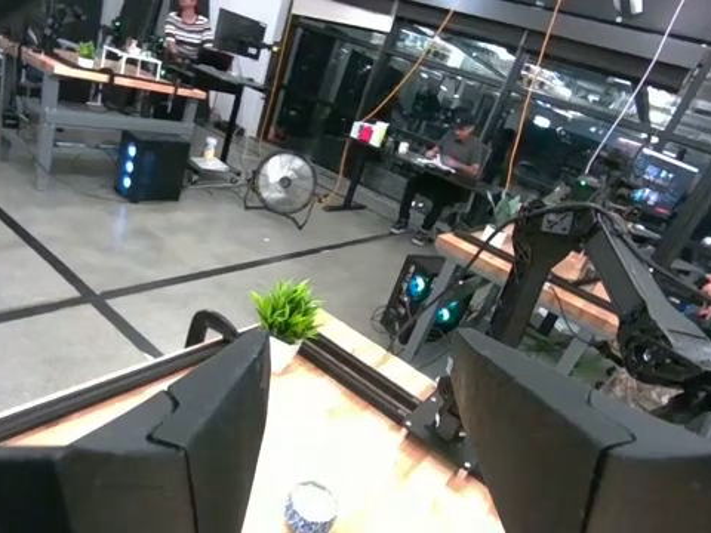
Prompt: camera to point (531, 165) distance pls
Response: 479.7 cm

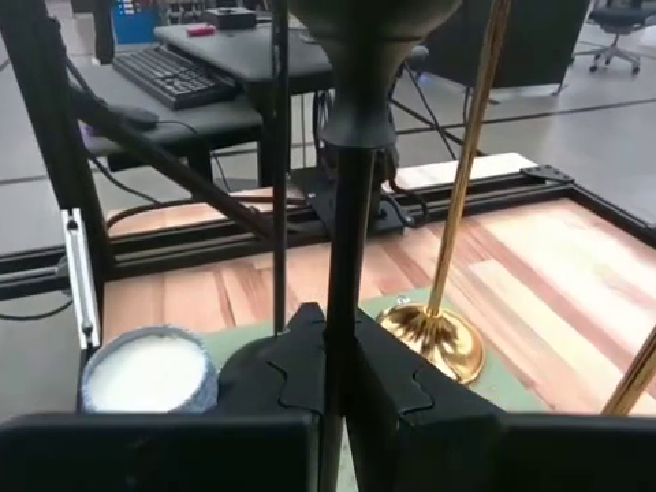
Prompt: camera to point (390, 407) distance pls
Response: 6.3 cm

